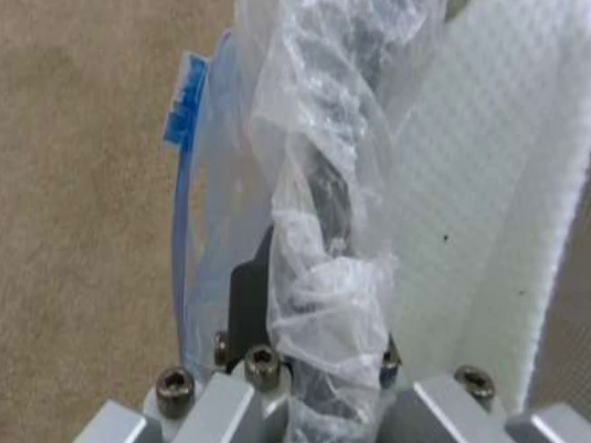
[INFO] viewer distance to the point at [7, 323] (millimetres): 387
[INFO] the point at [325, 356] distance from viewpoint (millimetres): 91
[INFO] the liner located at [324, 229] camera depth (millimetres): 101
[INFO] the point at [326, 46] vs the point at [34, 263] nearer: point at [326, 46]
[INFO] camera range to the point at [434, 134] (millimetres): 141
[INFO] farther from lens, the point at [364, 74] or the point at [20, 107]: point at [20, 107]
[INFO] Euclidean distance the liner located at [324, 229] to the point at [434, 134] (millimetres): 58
